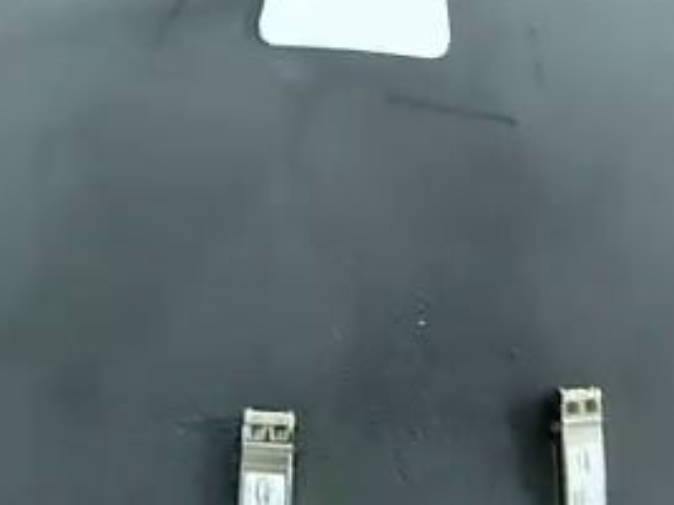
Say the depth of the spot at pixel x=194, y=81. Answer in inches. approximately 8.0 inches
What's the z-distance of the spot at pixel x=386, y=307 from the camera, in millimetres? approximately 161 millimetres
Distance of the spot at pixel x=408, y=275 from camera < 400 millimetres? yes
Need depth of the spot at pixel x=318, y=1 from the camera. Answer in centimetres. approximately 22.1 centimetres
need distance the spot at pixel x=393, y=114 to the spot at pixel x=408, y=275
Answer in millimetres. approximately 67 millimetres
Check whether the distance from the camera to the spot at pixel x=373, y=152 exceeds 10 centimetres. yes
